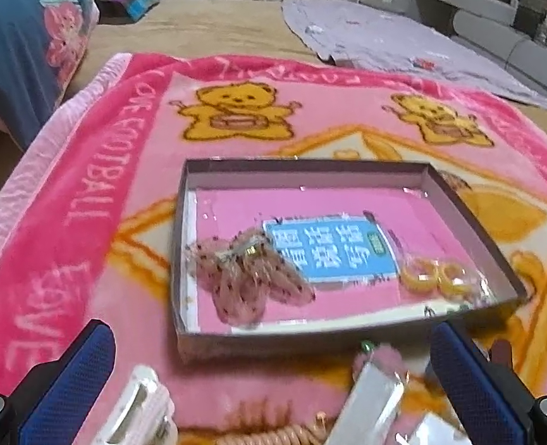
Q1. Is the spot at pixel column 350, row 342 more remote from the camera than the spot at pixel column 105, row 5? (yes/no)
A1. No.

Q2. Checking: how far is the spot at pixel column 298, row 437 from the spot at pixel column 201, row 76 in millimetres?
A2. 639 mm.

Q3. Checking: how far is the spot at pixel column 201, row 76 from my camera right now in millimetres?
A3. 686 mm.

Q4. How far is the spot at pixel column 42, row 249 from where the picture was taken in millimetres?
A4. 339 mm.

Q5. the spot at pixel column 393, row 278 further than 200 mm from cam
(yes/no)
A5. Yes.

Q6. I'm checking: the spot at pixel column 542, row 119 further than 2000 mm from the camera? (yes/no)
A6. No.

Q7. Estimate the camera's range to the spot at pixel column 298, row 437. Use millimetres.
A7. 217 mm.

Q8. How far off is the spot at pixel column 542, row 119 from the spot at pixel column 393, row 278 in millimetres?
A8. 819 mm.

